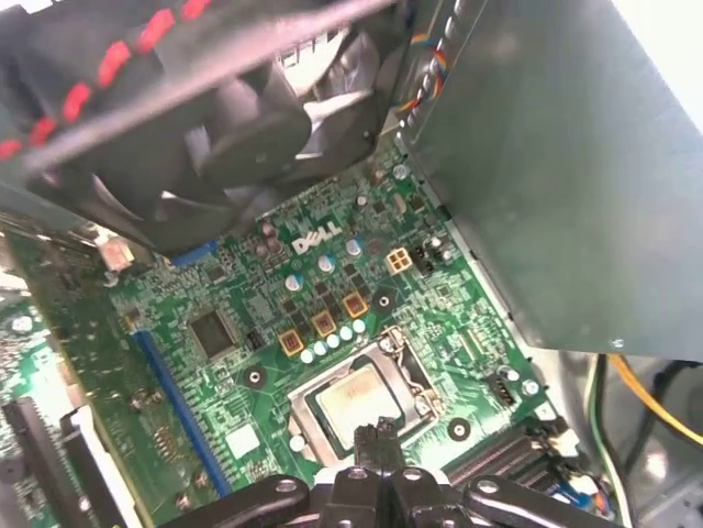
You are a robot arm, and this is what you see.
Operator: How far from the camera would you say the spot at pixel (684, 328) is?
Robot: 13.1 centimetres.
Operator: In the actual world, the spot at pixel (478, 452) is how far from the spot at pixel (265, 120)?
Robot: 18.8 centimetres.
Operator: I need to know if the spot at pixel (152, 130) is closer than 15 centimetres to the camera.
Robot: Yes.
